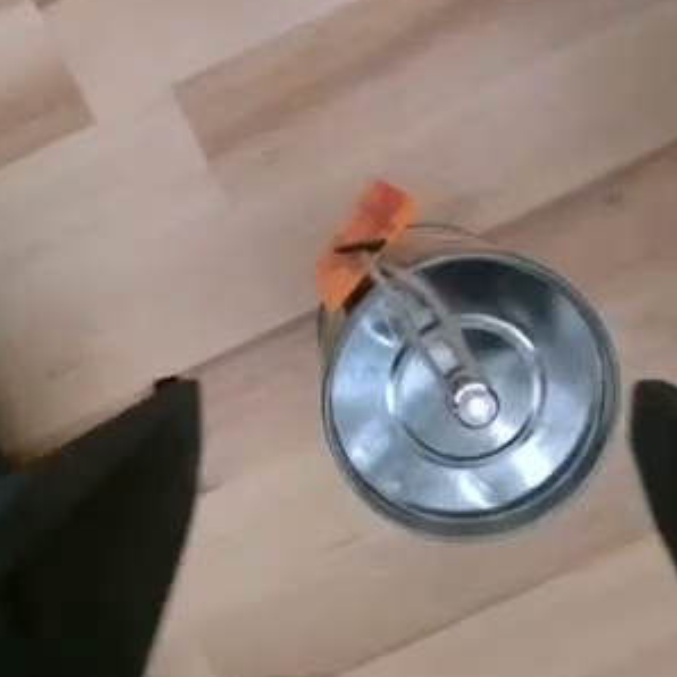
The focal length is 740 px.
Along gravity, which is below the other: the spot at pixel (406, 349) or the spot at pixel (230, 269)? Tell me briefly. It's the spot at pixel (230, 269).
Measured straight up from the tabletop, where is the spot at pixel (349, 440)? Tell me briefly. Its height is 0.087 m.
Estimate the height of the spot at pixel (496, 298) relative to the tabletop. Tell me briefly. Its height is 0.090 m.
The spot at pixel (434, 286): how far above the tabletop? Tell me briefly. Its height is 0.090 m.
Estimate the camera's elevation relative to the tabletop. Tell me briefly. The camera is at 0.266 m.
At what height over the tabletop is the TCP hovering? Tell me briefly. The drop is 0.162 m.
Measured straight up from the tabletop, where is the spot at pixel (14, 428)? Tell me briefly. It's 0.000 m up.
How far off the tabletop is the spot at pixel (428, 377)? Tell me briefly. It's 0.090 m up.
